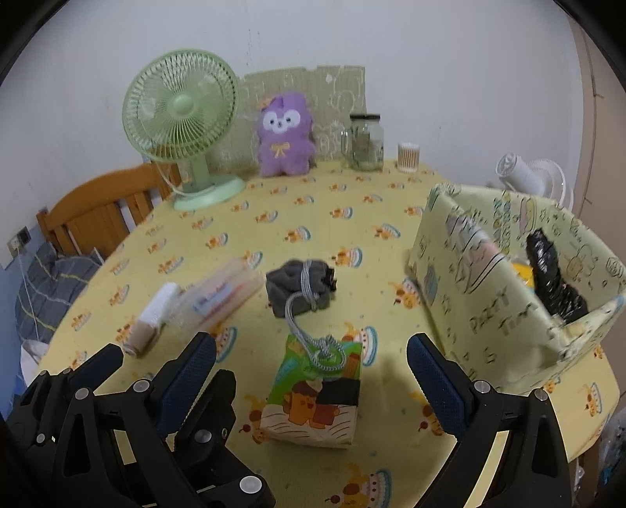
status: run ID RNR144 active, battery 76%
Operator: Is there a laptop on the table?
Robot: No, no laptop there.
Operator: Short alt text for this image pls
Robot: Robot gripper over a cluttered table
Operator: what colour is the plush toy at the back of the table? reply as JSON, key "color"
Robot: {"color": "purple"}
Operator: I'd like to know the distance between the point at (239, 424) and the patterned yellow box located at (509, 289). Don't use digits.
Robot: eighteen centimetres
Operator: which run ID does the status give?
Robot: The run ID is RNR144.
